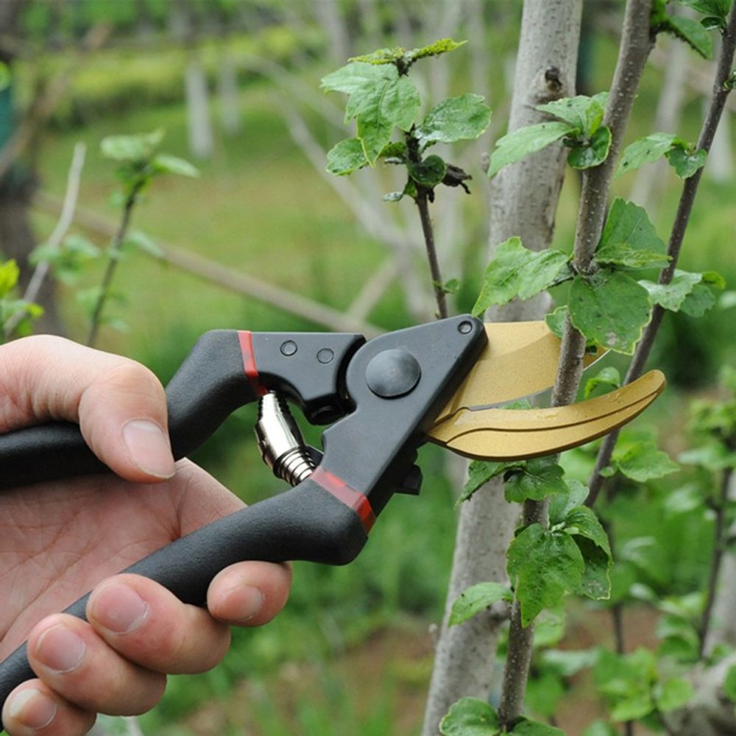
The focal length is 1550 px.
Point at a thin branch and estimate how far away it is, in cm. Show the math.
Location: (221, 274)
Endpoints: (33, 200), (380, 333)
Size in the image = √((380 - 33)² + (333 - 200)²) = 372 px
Real size ≈ 45.0 cm
Depth = focal length · real size / size in the image = 1550 · 45.0 / 372 = 187.5 cm
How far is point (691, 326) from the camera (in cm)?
238.5
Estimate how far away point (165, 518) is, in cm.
117.3
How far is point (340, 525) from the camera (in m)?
1.025
